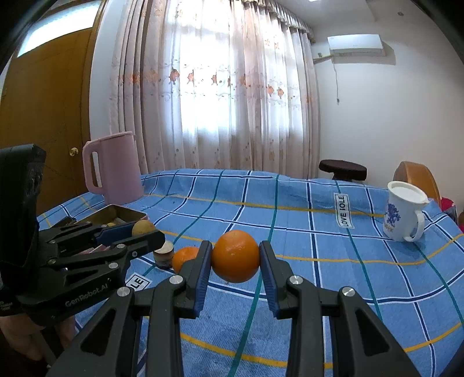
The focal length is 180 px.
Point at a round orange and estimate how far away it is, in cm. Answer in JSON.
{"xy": [235, 260], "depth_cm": 10.4}
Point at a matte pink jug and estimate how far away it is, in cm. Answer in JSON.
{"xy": [112, 168], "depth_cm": 42.5}
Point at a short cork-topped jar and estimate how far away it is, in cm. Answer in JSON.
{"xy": [164, 255], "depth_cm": 22.5}
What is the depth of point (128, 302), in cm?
5.7
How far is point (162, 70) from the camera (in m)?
0.906
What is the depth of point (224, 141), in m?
1.380
